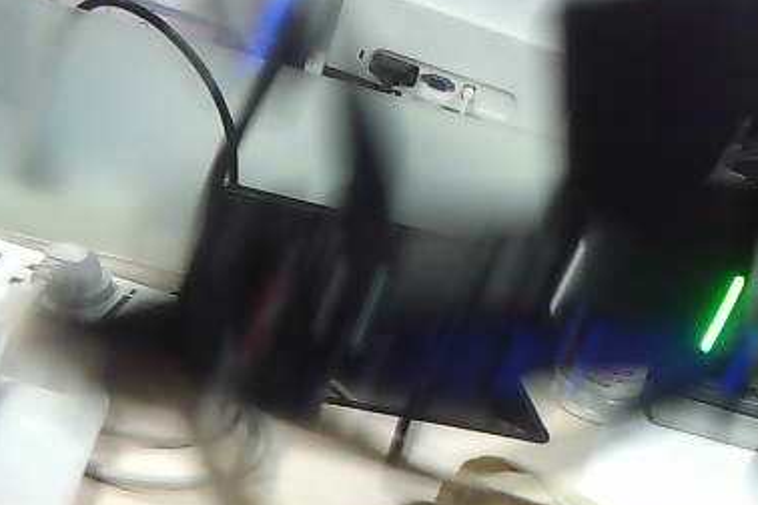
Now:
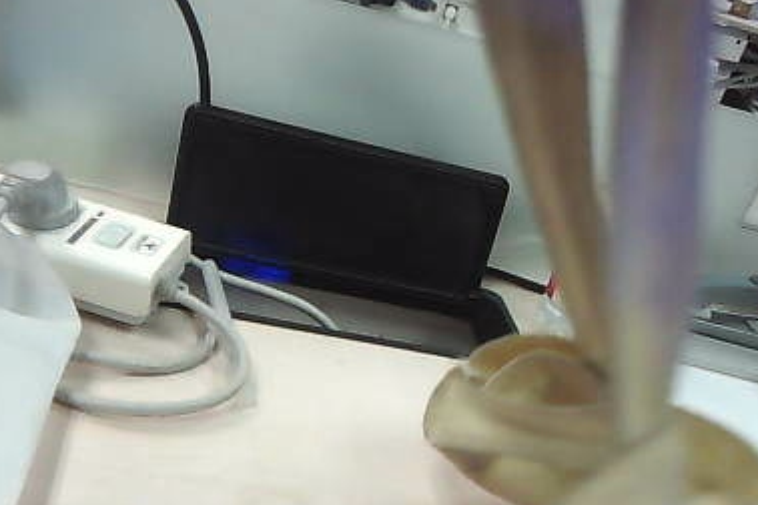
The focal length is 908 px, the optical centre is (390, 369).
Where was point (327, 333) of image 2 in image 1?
[346, 405]
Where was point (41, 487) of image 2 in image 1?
out of view
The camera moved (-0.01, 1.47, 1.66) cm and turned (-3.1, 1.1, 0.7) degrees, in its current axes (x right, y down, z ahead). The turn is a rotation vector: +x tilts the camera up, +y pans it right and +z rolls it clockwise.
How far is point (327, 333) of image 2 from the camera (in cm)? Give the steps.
In image 1: (346, 405)
Lens distortion: small
Without the rotation = (346, 405) rotated by (3.1, -1.1, -0.7) degrees = (329, 357)
Shift in y = 357 - 333 = 24 px
Pixels from centre = 357 - 369 = -12 px
Depth = (focal length * move down - pixels from centre * move ahead) / shift = (908 * 1.47 - (-12) * 1.66) / 24 = (1334.76 - (-19.92)) / 24 = 1354.68 / 24 = 56.4 cm
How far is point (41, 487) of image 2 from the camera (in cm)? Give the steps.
In image 1: out of view, so can't triangulate
Depth by eye ~ 38.0 cm
